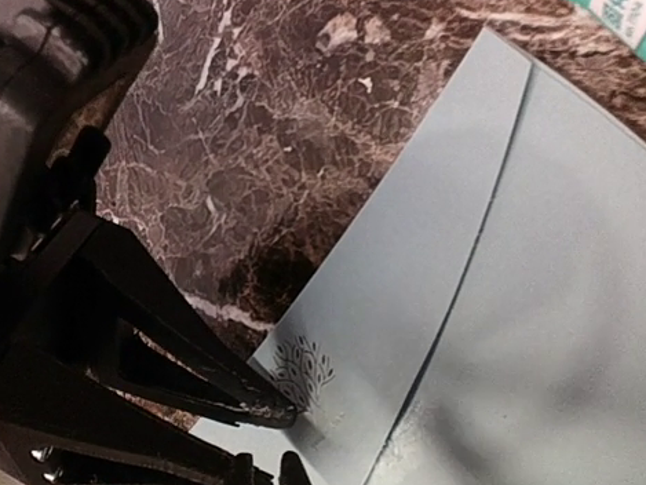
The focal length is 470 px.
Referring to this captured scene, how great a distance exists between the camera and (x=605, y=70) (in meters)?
0.086

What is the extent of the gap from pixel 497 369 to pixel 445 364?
0.014 m

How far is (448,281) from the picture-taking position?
0.365 feet

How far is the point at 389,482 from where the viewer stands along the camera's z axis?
0.118 m

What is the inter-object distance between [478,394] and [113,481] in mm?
104

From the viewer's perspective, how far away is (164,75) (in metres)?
0.213

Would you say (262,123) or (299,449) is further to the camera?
(262,123)

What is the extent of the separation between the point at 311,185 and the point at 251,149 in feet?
0.112

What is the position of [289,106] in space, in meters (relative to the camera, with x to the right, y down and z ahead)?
(-0.010, -0.045, 0.151)

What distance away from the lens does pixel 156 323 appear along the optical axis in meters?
0.121

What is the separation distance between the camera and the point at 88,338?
5.25 inches

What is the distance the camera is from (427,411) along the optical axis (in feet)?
0.369

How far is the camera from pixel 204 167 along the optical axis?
183mm

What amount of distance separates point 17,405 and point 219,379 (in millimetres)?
57

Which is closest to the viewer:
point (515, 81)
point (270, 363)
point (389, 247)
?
point (515, 81)

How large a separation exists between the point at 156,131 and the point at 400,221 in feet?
0.475

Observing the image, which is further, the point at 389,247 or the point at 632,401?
the point at 389,247

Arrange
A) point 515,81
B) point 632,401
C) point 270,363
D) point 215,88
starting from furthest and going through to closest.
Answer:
point 215,88, point 270,363, point 515,81, point 632,401

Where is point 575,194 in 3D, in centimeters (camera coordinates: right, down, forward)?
(5.4, -1.0, 9.1)

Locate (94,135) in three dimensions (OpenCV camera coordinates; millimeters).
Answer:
(-47, -22, 88)

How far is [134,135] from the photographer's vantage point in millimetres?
232

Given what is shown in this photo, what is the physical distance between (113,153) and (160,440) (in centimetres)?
19.8

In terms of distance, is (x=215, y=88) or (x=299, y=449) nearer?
(x=299, y=449)
